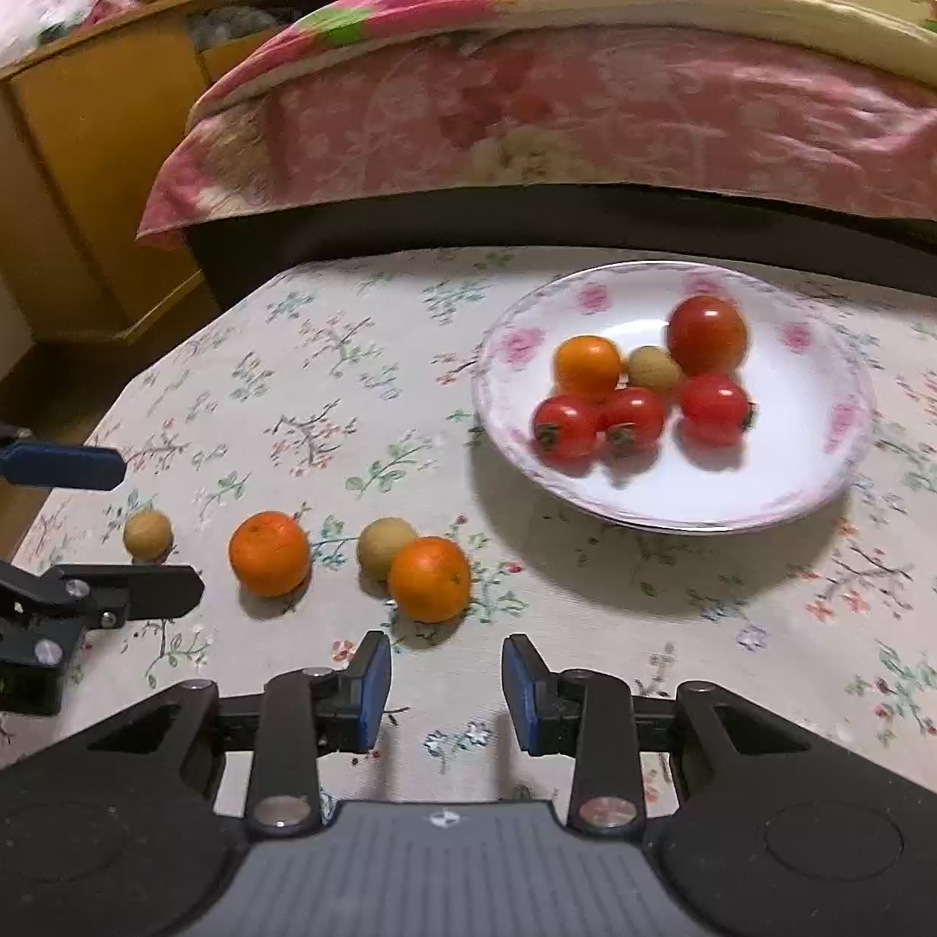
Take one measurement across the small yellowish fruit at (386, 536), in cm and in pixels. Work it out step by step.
True size ≈ 2.5 cm
Edge pixels: (363, 570), (400, 519)
Apparent size = √((400 - 363)² + (570 - 519)²) = 63 px
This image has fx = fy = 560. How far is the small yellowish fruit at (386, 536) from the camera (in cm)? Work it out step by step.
Distance from the camera = focal length × true size / apparent size = 560 × 2.5 / 63 = 22.2 cm
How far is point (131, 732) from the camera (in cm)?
6.9
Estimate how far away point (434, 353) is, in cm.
31.3
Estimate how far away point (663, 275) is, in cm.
26.9
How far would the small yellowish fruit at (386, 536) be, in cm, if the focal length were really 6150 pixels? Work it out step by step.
Distance from the camera = focal length × true size / apparent size = 6150 × 2.5 / 63 = 244.0 cm
